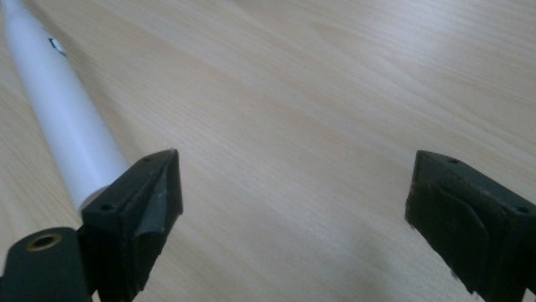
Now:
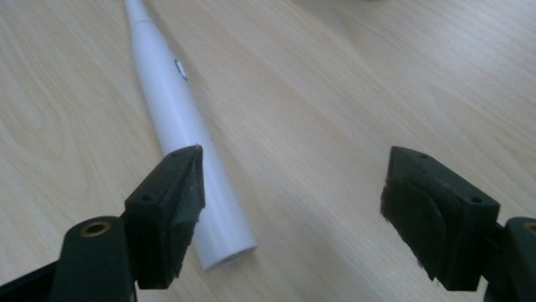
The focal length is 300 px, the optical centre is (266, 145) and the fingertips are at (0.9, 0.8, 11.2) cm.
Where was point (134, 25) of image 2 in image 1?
[8, 16]
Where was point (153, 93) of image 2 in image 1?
[29, 71]
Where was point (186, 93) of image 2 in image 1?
[66, 70]
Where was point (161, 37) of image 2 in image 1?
[35, 21]
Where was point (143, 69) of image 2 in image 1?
[18, 53]
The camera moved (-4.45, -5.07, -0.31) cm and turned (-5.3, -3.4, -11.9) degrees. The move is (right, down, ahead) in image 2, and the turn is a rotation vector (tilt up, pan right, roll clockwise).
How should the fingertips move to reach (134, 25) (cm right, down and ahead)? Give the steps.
Match in image 1: (8, 16)
Lens distortion: small
Without the rotation = (8, 16) rotated by (5.3, 3.4, 11.9) degrees = (60, -61)
Parallax in y = -61 - 25 = -86 px
Pixels from centre = -61 - 145 = -206 px
Depth = (focal length * move down - pixels from centre * move ahead) / parallax = (300 * (-5.07) - (-206) * (-0.31)) / (-86) = (-1521 - 63.86) / (-86) = -1584.86 / (-86) = 18.4 cm
Right of the camera = (x - centre x) * depth / focal length = (134 - 266) * 18.4 / 300 = -8.1 cm
Down from the camera = (y - centre y) * depth / focal length = (25 - 145) * 18.4 / 300 = -7.4 cm
From the fingertips = (right, down, depth) - fingertips = (-8.1, -7.4, 18.4) - (0.9, 0.8, 11.2) = (-9.0, -8.2, 7.2) cm
Between the fingers? no
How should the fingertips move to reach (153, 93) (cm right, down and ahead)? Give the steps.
Match in image 1: (29, 71)
Lens distortion: small
Without the rotation = (29, 71) rotated by (5.3, 3.4, 11.9) degrees = (72, -1)
Parallax in y = -1 - 93 = -94 px
Pixels from centre = -1 - 145 = -146 px
Depth = (focal length * move down - pixels from centre * move ahead) / parallax = (300 * (-5.07) - (-146) * (-0.31)) / (-94) = (-1521 - 45.26) / (-94) = -1566.26 / (-94) = 16.7 cm
Right of the camera = (x - centre x) * depth / focal length = (153 - 266) * 16.7 / 300 = -6.3 cm
Down from the camera = (y - centre y) * depth / focal length = (93 - 145) * 16.7 / 300 = -2.9 cm
From the fingertips = (right, down, depth) - fingertips = (-6.3, -2.9, 16.7) - (0.9, 0.8, 11.2) = (-7.2, -3.7, 5.5) cm
Between the fingers? no
